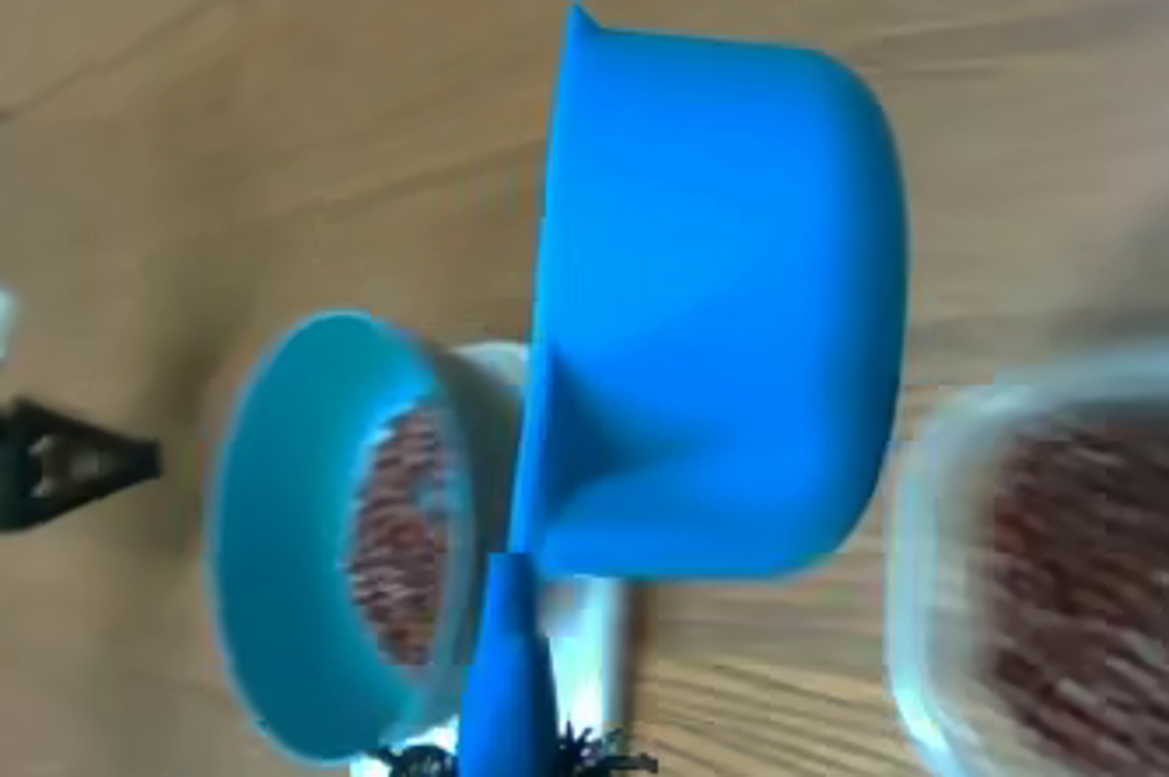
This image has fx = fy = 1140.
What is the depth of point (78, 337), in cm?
87.3
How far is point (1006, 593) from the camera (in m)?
0.292
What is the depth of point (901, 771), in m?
0.355
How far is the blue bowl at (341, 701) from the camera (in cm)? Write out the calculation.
Actual span ≈ 16.8 cm
Opposite edges: (291, 753), (407, 335)
Span in the image = sqrt((407 - 291)^2 + (753 - 335)^2) = 434 px
Distance from the camera = focal length * actual span / span in the image = 1140 * 16.8 / 434 = 44.1 cm
